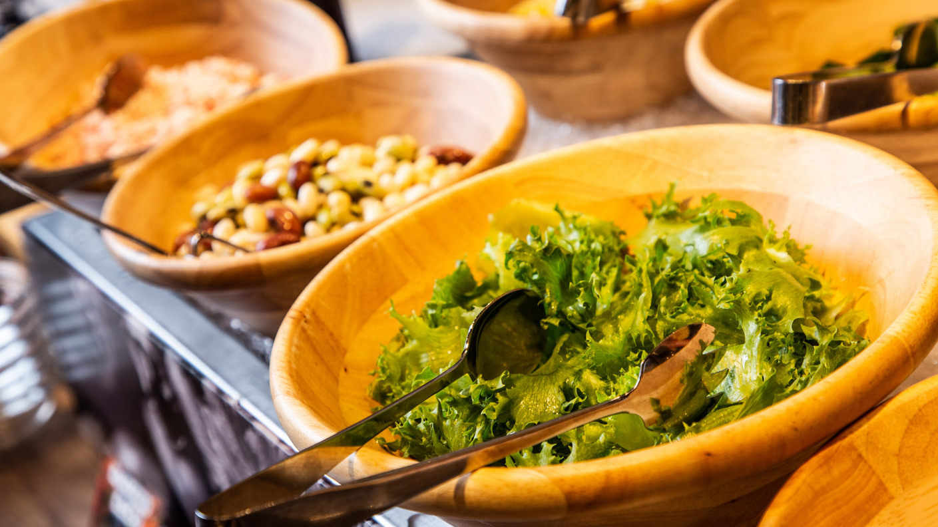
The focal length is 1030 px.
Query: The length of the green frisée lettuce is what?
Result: 18.5 centimeters.
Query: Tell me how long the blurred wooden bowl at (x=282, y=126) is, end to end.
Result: 27.1 centimeters.
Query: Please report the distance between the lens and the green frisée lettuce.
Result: 39.7 centimeters.
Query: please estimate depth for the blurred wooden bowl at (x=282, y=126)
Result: 68.7 centimeters.
